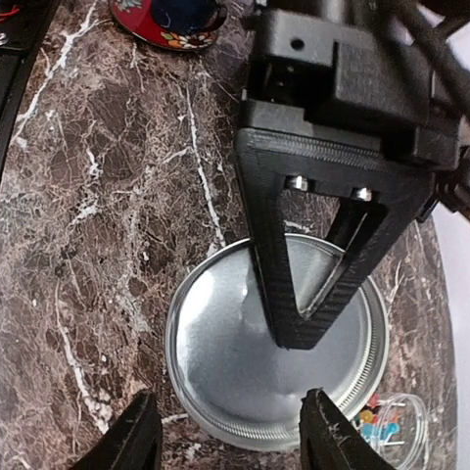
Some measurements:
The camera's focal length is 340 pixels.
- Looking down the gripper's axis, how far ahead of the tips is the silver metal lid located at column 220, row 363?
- 1.1in.
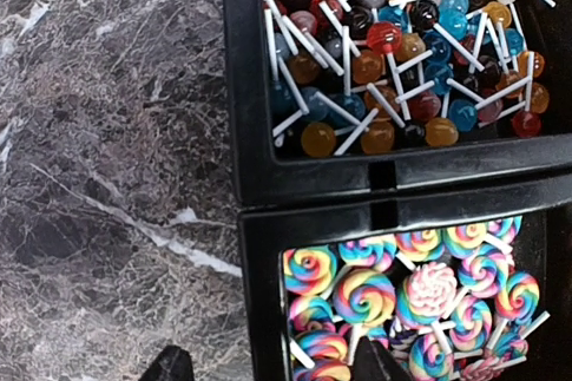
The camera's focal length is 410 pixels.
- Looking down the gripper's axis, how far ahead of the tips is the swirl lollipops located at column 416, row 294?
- 2.2in.
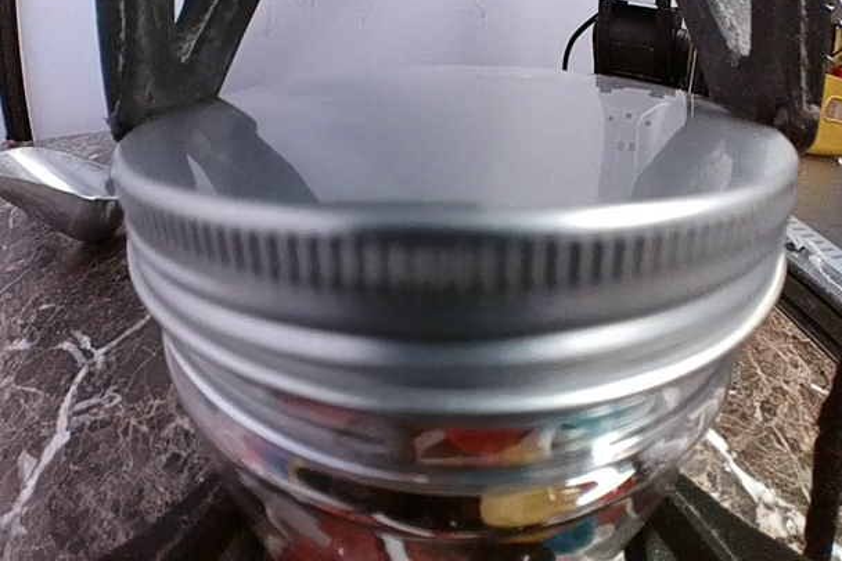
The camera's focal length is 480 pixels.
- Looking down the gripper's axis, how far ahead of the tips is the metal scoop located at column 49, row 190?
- 5.0in.
